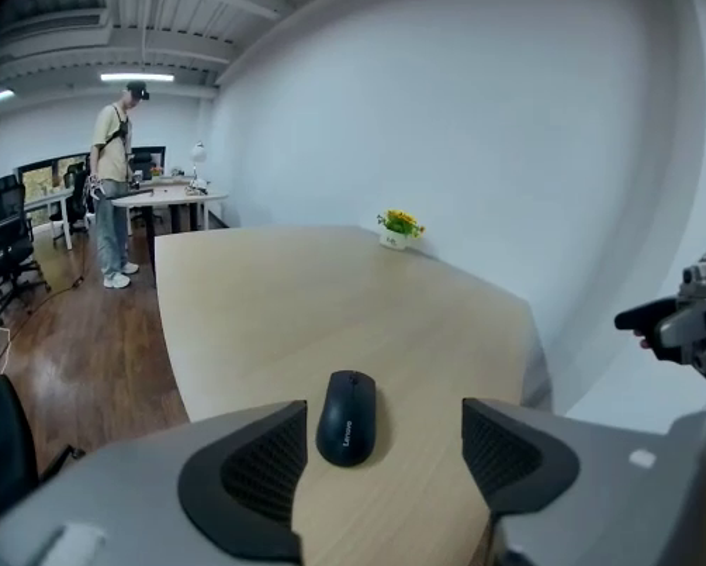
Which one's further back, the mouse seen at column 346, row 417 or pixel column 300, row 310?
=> pixel column 300, row 310
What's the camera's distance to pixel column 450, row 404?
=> 24.9 cm
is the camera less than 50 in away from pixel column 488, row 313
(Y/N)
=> Y
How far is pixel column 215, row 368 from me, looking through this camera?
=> 24.8 cm
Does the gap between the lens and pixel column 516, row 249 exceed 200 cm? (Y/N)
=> N
